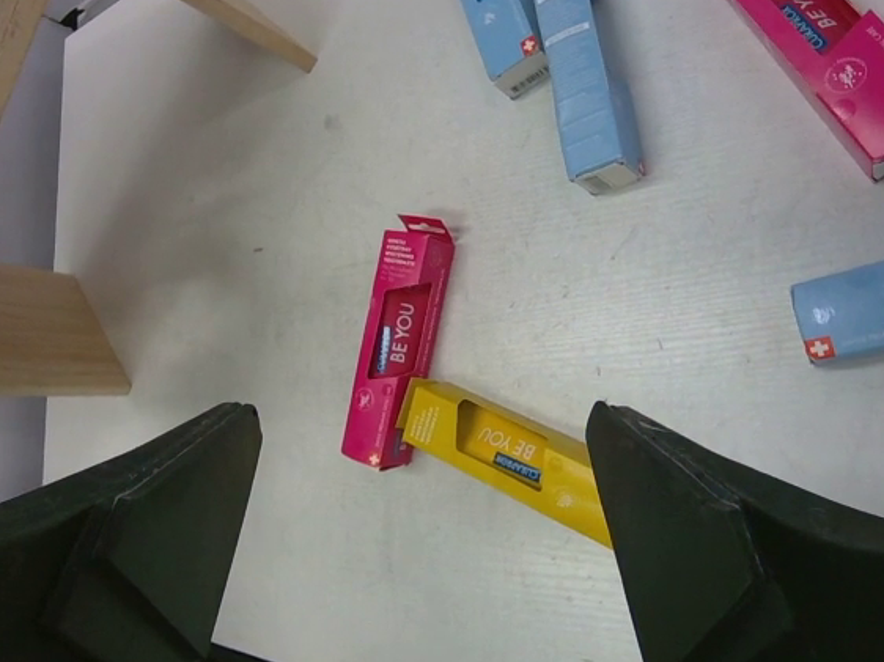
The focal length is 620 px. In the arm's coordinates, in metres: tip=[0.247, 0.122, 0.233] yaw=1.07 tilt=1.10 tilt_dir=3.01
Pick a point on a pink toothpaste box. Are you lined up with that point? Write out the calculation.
Pink toothpaste box: at (859, 76)
Where the gripper would land if it went straight down: (662, 400)
Offset right in the image: about 0.100 m
Offset up in the image: about 0.144 m
Image right, in the arm's axes = (cos(yaw), sin(yaw)) = (cos(1.07), sin(1.07)) = (0.480, 0.877)
Image up, in the arm's axes = (-sin(yaw), cos(yaw)) = (-0.877, 0.480)
Move = offset right * image right + offset up * image up = 0.100 * (0.480, 0.877) + 0.144 * (-0.877, 0.480) = (-0.078, 0.157) m
Target = tip + move = (0.247, 0.122) + (-0.078, 0.157) = (0.169, 0.279) m
Distance to move = sqrt((-0.078)^2 + 0.157^2) = 0.175 m
Lined up (within 0.02 m)? 0.175 >= 0.02, so no
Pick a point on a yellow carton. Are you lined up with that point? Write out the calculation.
Yellow carton: at (496, 445)
Where the gripper would land if it went straight down: (662, 400)
Offset right in the image: about -0.092 m
Offset up in the image: about -0.028 m
Image right, in the arm's axes = (cos(yaw), sin(yaw)) = (cos(1.07), sin(1.07)) = (0.480, 0.877)
Image up, in the arm's axes = (-sin(yaw), cos(yaw)) = (-0.877, 0.480)
Move = offset right * image right + offset up * image up = -0.092 * (0.480, 0.877) + (-0.028) * (-0.877, 0.480) = (-0.020, -0.094) m
Target = tip + move = (0.247, 0.122) + (-0.020, -0.094) = (0.227, 0.028) m
Distance to move = sqrt((-0.020)^2 + (-0.094)^2) = 0.096 m
Lined up (within 0.02 m)? 0.096 >= 0.02, so no
